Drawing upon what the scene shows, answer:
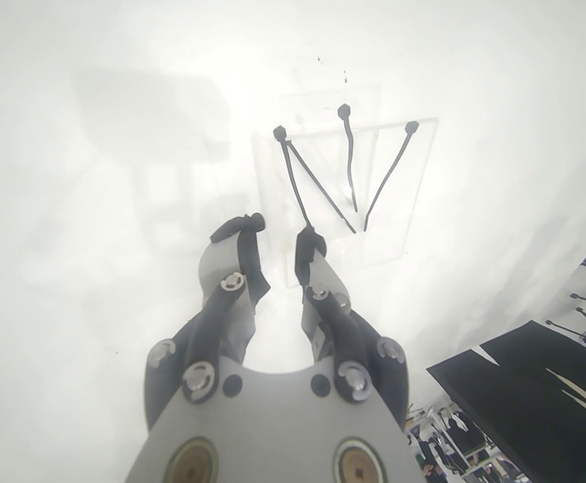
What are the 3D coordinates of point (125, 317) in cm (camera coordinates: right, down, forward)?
(-12.4, 6.2, 16.3)

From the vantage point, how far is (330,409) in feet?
0.169

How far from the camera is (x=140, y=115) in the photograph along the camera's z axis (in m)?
0.108

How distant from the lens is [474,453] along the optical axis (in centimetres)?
296.3

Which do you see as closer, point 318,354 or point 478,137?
point 318,354

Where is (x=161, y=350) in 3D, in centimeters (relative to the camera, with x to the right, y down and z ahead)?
(-4.1, 3.7, 6.9)

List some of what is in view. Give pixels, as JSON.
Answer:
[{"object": "zip tie", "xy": [294, 177]}, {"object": "clear sheet", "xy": [412, 191]}]

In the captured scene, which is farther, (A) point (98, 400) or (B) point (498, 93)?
(A) point (98, 400)

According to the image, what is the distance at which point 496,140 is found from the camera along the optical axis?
18.0 centimetres

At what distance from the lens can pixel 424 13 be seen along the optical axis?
119 mm

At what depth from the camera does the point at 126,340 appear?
0.173 m

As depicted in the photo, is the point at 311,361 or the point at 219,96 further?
the point at 311,361

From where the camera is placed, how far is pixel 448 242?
0.233m

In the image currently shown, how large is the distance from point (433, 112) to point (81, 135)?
0.224m

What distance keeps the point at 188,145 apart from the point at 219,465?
135 millimetres

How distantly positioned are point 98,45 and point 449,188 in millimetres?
264

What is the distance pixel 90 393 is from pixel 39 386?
3.7 cm

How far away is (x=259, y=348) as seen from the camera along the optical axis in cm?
23.1
